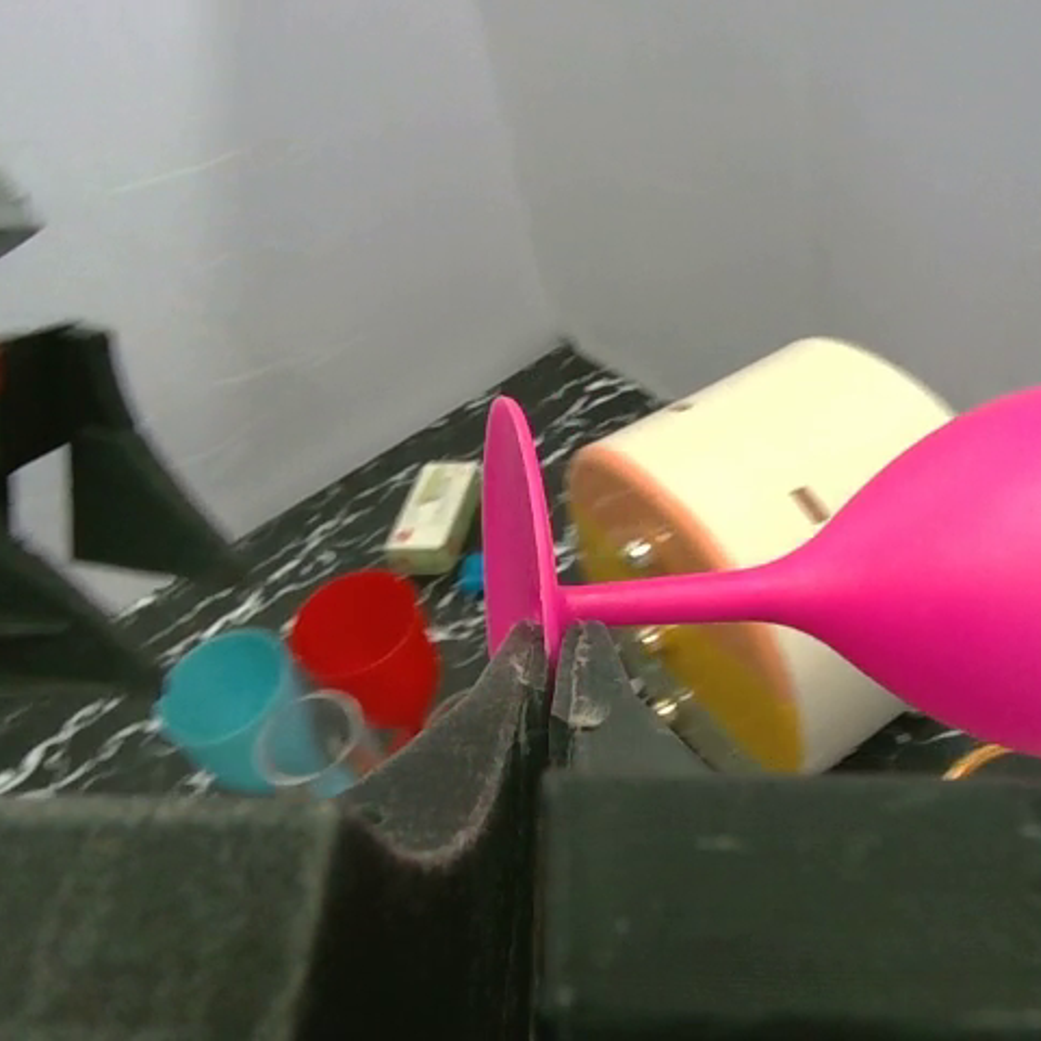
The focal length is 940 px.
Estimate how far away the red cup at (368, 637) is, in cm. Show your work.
Physical size ≈ 10.0 cm
Opposite edges: (312, 597), (437, 687)
Apparent size = √((437 − 312)² + (687 − 597)²) = 154 px
Distance = focal length × physical size / apparent size = 940 × 10.0 / 154 = 61.0 cm
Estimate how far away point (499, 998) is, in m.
0.068
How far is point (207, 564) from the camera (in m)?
0.401
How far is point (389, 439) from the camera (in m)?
1.004
